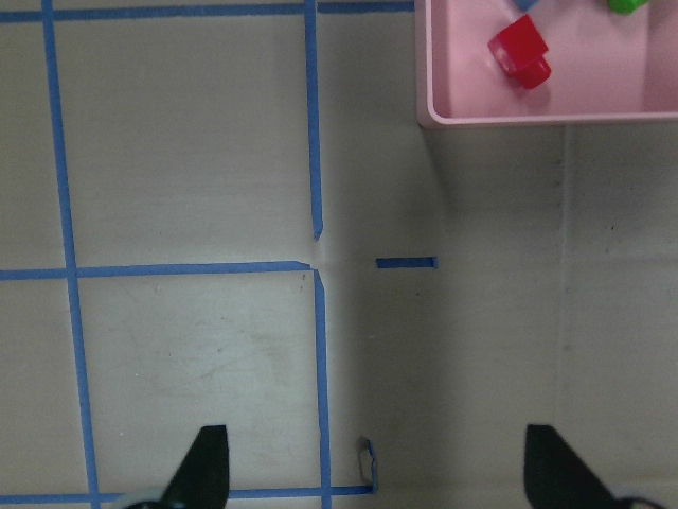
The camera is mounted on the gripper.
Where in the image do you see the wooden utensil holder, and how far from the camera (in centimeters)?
I don't see the wooden utensil holder anywhere in the frame.
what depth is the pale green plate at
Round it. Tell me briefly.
No pale green plate in view, so I can't say.
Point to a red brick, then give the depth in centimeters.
518,50, 42 centimeters
